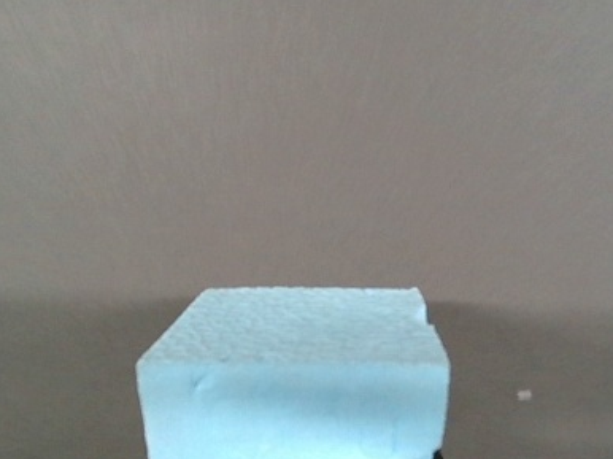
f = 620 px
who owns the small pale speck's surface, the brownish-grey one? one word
Unknown
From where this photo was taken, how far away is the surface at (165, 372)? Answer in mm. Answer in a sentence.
The depth of the surface at (165, 372) is 108mm.
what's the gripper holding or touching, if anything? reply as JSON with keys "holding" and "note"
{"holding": "unclear", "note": "a pale blue block is at the bottom edge, but no fingers are clearly visible gripping it"}
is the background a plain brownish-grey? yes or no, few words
Yes, plain brownish-grey.
